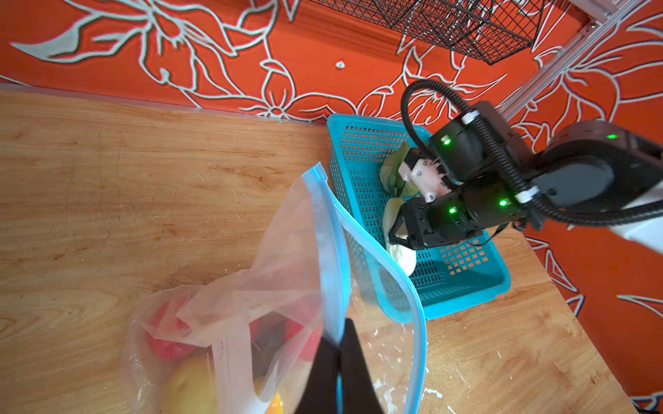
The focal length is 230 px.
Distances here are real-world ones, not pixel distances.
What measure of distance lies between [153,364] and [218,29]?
0.467 m

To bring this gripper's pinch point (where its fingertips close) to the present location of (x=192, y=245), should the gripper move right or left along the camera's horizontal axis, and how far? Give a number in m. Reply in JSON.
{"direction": "left", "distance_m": 0.213}

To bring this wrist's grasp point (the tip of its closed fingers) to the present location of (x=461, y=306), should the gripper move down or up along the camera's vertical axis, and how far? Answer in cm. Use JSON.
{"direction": "down", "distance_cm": 9.1}

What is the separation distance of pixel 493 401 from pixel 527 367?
11.4 cm

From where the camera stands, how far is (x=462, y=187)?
0.943 ft

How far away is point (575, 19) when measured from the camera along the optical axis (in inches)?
21.50

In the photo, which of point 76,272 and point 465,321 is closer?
point 76,272

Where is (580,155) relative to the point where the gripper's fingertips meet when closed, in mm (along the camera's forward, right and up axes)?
(90, 195, 83)

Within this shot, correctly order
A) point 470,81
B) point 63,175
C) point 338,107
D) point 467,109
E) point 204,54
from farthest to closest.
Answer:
point 470,81, point 338,107, point 204,54, point 63,175, point 467,109

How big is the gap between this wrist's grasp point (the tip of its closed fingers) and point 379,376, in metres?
0.320

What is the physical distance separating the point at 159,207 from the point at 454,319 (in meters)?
0.533

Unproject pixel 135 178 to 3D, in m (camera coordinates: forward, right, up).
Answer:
(0.362, -0.316, 0.029)

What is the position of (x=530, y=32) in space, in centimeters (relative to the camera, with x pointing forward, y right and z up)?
(51.9, 43.3, 34.9)

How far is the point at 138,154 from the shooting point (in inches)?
15.08

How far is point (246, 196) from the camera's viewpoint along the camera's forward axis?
16.29 inches

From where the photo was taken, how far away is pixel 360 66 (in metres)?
0.515

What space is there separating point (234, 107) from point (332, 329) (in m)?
0.545

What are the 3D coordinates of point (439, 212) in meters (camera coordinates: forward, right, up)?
(0.308, 0.136, -0.017)

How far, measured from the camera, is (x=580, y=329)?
0.532 metres

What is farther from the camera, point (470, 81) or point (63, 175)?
point (470, 81)

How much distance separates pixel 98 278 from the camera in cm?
28.7

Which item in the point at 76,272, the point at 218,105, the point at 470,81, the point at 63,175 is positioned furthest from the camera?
the point at 470,81

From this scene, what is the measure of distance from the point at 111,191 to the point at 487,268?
0.616 m

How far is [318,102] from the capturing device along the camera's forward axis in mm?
562

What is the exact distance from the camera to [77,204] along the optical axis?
1.045ft

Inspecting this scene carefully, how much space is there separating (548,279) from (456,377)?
40.6cm

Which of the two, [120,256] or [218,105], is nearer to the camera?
[120,256]
